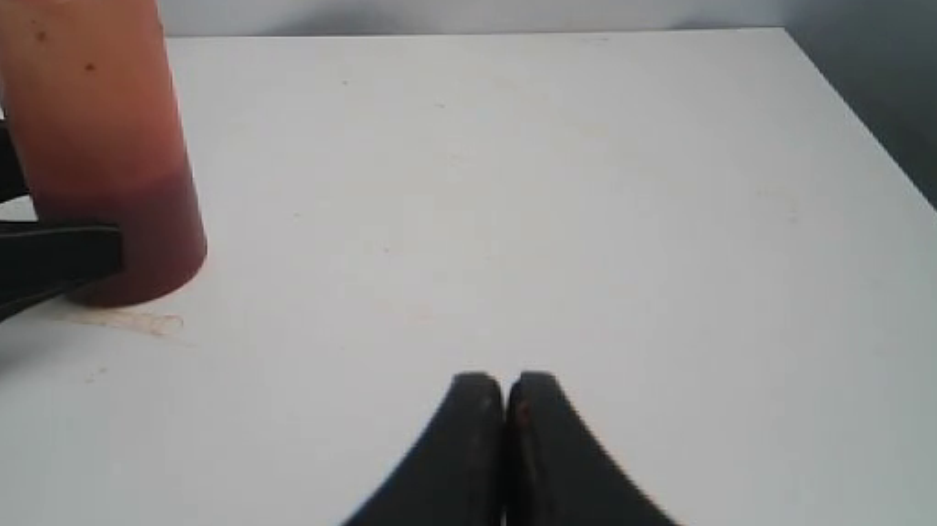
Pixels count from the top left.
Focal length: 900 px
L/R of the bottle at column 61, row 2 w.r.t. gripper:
Left.
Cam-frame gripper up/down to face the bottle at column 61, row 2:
Up.
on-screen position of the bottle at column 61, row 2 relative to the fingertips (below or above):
Above.
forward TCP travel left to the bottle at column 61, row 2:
259 mm.
